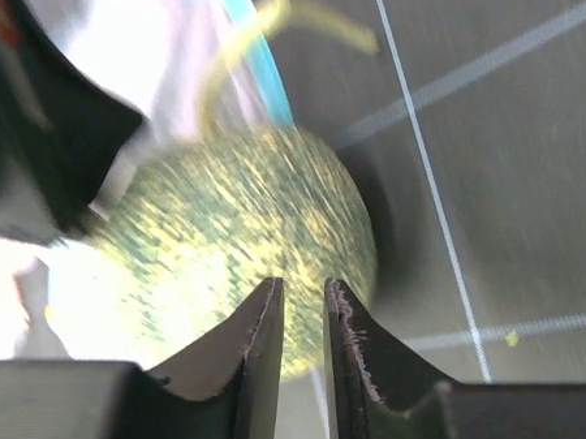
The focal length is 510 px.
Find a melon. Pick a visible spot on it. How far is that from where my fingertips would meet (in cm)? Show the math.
Where the fingertips would meet: at (300, 290), depth ≈ 14.9 cm
Melon: at (231, 229), depth ≈ 18.7 cm
Ahead = object depth − fingertip depth = 18.7 − 14.9 = 3.8 cm
Right of the fingertips ≈ -2.6 cm
Down from the fingertips ≈ -1.7 cm
Straight-line distance = √(ahead² + right² + down²) = √(3.8² + (-2.6)² + (-1.7)²) = 4.9 cm
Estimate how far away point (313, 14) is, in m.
0.274
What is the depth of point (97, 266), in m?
0.193
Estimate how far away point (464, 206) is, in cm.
22.5
